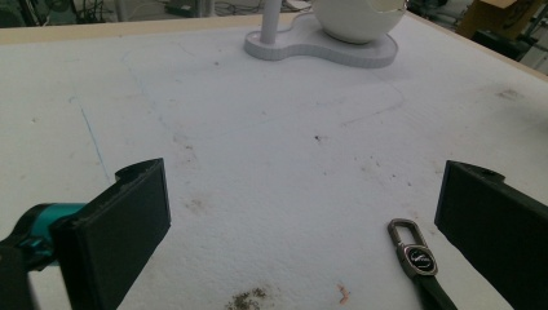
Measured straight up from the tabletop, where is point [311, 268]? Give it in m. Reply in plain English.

It's 0.000 metres up.

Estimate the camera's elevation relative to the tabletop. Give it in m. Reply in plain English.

It's 0.162 metres up.

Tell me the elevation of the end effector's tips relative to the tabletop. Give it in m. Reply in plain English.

I'd estimate 0.080 metres.

